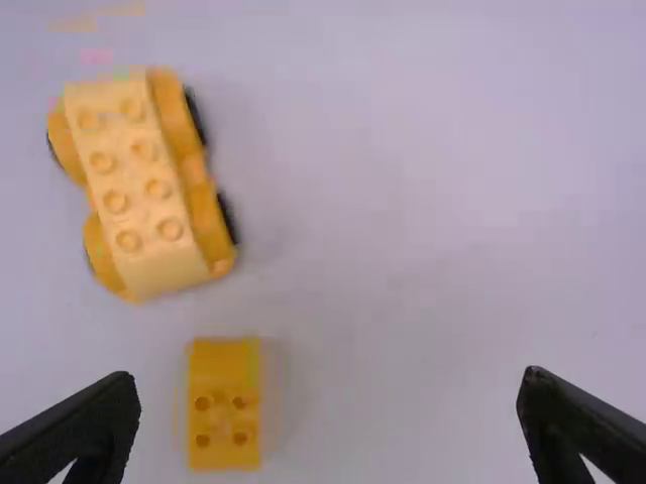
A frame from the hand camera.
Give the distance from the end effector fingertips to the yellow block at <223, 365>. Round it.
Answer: approximately 4 inches
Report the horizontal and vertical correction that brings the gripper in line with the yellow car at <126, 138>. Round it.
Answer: 3 inches left; 2 inches up
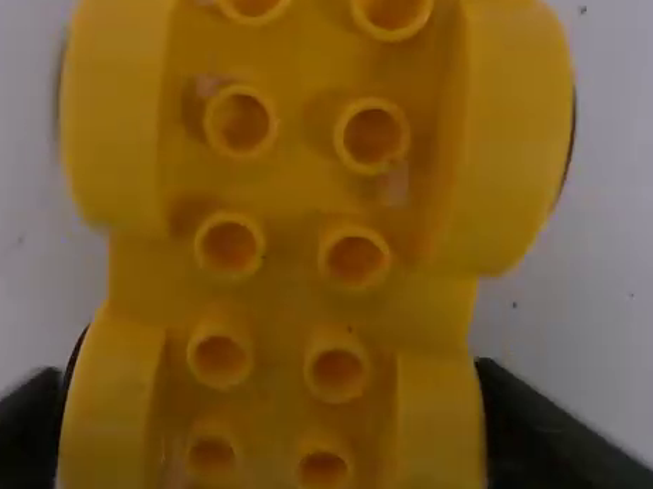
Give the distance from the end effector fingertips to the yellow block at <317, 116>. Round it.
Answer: approximately 2 inches
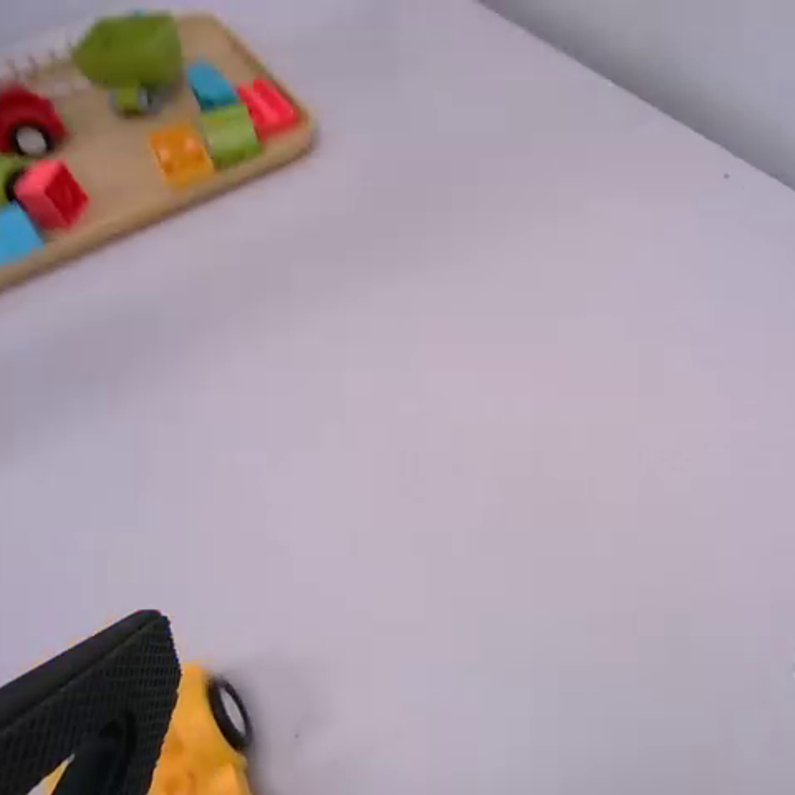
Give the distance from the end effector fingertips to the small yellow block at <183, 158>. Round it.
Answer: approximately 17 inches
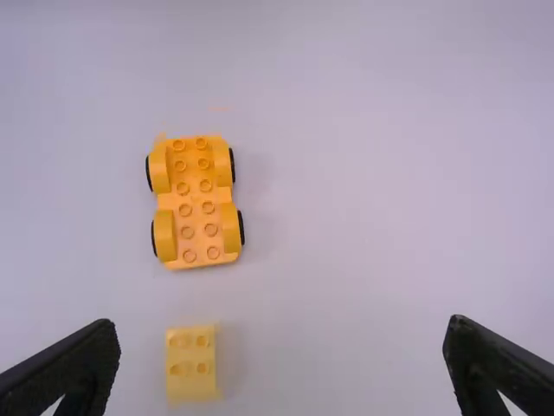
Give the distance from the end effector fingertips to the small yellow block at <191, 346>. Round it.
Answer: approximately 6 inches
